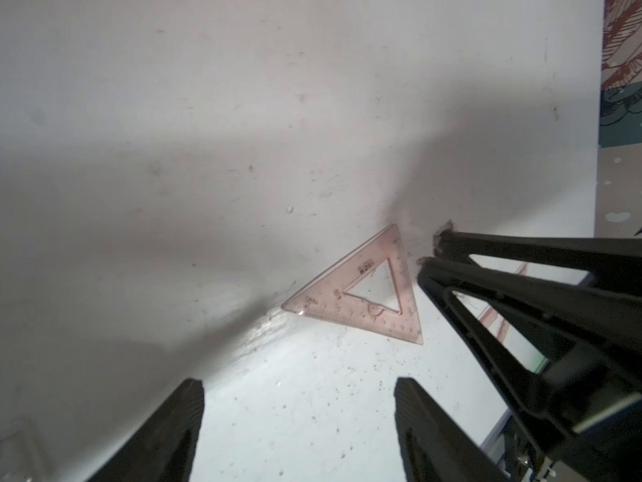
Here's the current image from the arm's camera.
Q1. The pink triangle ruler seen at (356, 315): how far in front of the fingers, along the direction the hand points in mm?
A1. 56

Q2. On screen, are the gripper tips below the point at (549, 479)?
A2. no

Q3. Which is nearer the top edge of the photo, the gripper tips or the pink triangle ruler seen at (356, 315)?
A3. the pink triangle ruler seen at (356, 315)

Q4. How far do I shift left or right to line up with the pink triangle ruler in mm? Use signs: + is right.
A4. 32

